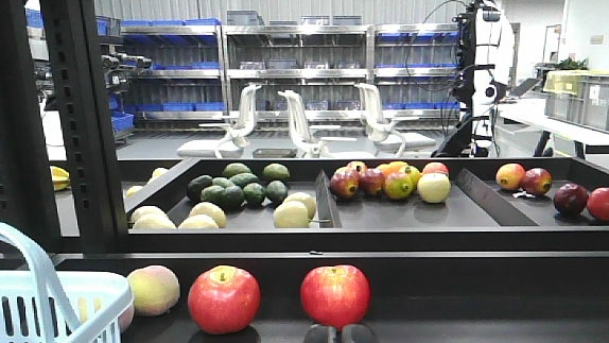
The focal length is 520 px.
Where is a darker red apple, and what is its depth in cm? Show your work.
Pixel: (223, 301)
Opposite edges: (188, 299), (259, 299)
Apparent size = 259 - 188 = 71 px
Real size: about 9.5 cm
Depth = focal length * real size / apparent size = 520 * 9.5 / 71 = 69.6 cm
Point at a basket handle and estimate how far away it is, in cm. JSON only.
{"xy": [46, 279], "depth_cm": 39.5}
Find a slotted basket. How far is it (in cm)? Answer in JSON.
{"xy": [44, 316], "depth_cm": 41.0}
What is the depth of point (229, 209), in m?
1.322
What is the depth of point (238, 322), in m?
0.718
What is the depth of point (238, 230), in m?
0.945
